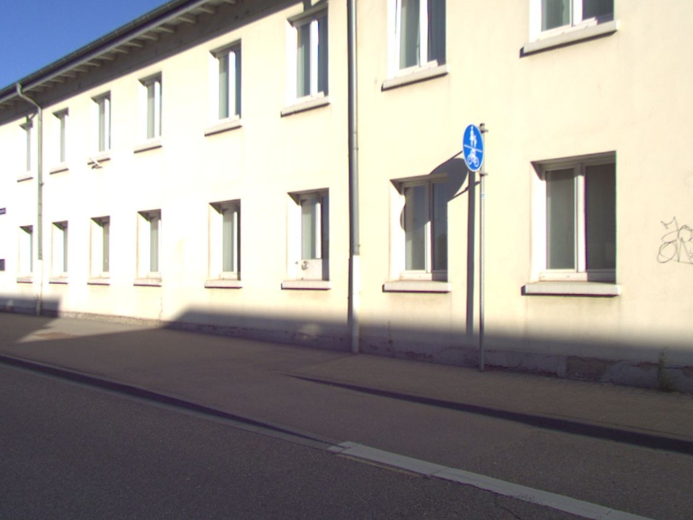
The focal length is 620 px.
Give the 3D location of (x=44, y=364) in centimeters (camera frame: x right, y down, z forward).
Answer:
(-454, 153, 897)

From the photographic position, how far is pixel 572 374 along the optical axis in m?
7.85

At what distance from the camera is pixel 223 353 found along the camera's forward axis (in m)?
10.1

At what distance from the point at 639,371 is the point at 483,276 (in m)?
2.09

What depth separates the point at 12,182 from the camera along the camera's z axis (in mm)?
18439

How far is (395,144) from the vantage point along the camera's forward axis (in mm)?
9589

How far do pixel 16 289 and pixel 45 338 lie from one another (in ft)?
23.1

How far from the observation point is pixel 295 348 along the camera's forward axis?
35.2 ft

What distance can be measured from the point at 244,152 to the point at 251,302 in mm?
2756

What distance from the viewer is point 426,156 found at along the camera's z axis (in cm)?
921

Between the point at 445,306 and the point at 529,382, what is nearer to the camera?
the point at 529,382

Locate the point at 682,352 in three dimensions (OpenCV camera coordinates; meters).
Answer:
(3.65, 0.98, 7.20)

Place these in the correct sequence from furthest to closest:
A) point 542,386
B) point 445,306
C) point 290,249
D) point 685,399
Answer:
point 290,249
point 445,306
point 542,386
point 685,399

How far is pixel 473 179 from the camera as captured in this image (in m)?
8.76

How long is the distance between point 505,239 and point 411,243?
1882mm

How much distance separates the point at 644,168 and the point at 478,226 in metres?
2.10

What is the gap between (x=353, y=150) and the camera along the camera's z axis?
32.8 feet

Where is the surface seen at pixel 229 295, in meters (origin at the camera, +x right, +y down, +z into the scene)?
(-2.28, 0.67, 11.90)

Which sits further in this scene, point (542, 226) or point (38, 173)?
point (38, 173)

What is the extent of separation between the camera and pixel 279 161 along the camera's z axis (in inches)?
437

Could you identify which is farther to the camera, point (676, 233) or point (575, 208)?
point (575, 208)

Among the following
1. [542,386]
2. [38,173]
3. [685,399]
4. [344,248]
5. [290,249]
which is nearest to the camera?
[685,399]

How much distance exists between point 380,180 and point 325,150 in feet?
4.22
